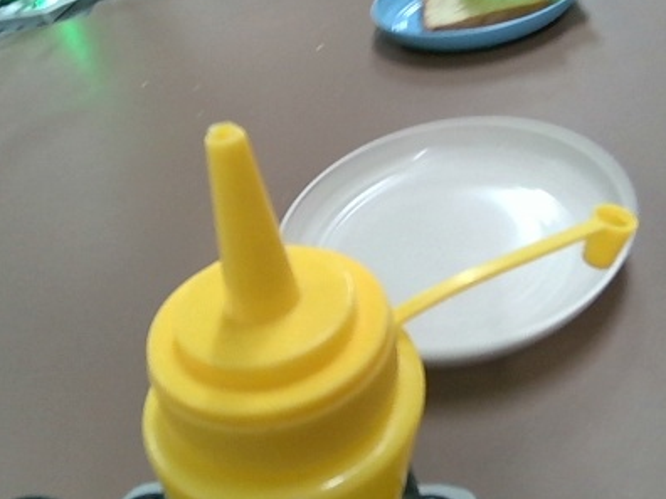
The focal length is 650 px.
what is distance between the upright yellow squeeze bottle at pixel (x=285, y=441) and the spot at (x=424, y=131)
Use a full sentence. Answer: Measured in 3D, the distance from the upright yellow squeeze bottle at pixel (x=285, y=441) to the spot at (x=424, y=131) is 36.1 centimetres.
What's the distance from my viewpoint to the spot at (x=424, y=358)? Use a full sentence. Answer: The z-distance from the camera to the spot at (x=424, y=358) is 30.0 centimetres.
How far away does the spot at (x=424, y=131) sit from the point where this was shot? Use a full sentence. Answer: The image puts the spot at (x=424, y=131) at a depth of 43.1 centimetres.
how about the upright yellow squeeze bottle at pixel (x=285, y=441), is it farther than 20 centimetres from the camera Answer: no
Which object, the spot at (x=606, y=419) or the spot at (x=533, y=135), has more distance to the camera? Use a full sentence. Answer: Of the spot at (x=606, y=419) and the spot at (x=533, y=135), the one with the larger depth is the spot at (x=533, y=135).
So how far away from us is the spot at (x=496, y=284) in this picture? Use a full sentence. Answer: The distance between the lens and the spot at (x=496, y=284) is 33.7 centimetres.
What depth would a depth sensor at the camera report for the spot at (x=564, y=257)? Use a full sentence. Answer: The range from the camera to the spot at (x=564, y=257) is 33.7 centimetres.
What's the depth to the spot at (x=2, y=415)? Use a full sentence. Answer: From where the picture was taken, the spot at (x=2, y=415) is about 37.0 centimetres away.
